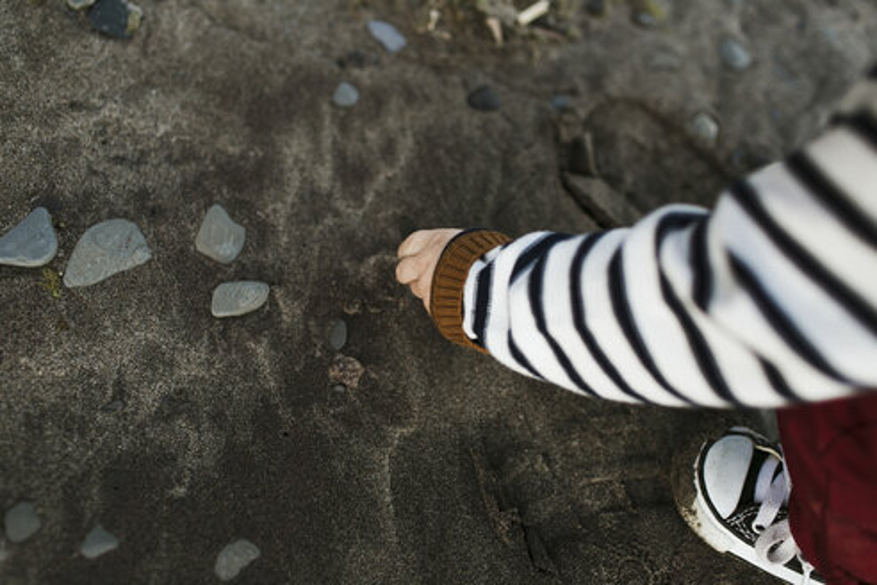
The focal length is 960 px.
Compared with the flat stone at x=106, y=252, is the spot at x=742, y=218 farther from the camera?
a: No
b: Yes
a
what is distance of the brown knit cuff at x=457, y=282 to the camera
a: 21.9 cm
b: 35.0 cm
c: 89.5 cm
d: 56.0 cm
d
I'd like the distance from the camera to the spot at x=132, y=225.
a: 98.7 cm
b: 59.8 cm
b
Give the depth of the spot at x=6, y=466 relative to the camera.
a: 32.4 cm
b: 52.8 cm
b
